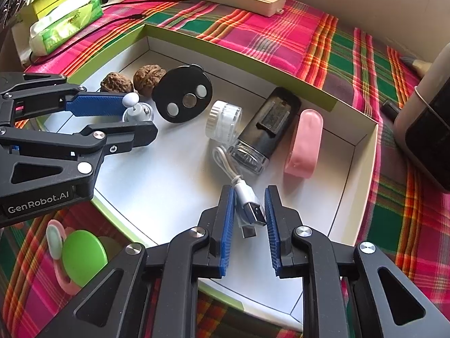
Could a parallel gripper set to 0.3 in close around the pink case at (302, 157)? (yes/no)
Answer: no
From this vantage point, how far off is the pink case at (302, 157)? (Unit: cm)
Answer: 12.7
